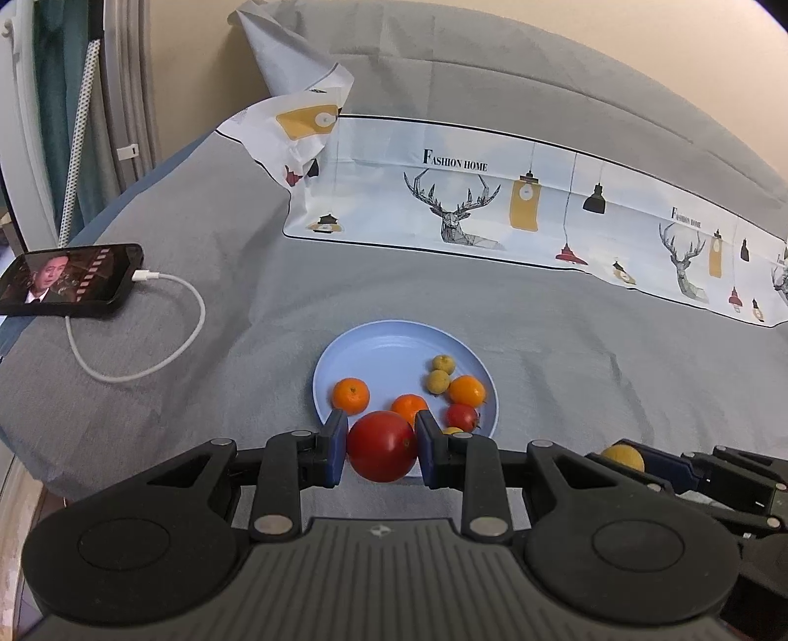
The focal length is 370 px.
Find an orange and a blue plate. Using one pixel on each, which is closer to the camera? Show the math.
Orange: at (351, 392), depth ≈ 35.6 cm
Blue plate: at (392, 354), depth ≈ 43.0 cm
Depths: 35.6 < 43.0
Closer to the camera: orange
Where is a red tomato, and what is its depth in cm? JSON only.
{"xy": [381, 442], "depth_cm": 12.5}
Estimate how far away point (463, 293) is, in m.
0.54
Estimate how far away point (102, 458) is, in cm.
17.5
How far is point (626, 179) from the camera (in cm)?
62.5
